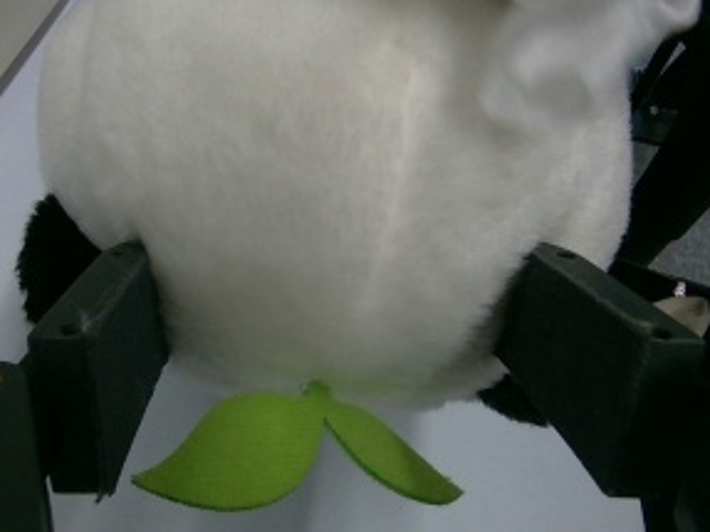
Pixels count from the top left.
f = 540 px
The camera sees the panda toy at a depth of 7.3 centimetres.
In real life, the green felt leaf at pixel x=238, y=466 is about 2.3 centimetres long.
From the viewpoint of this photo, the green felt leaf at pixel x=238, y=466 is 7.6 centimetres away.
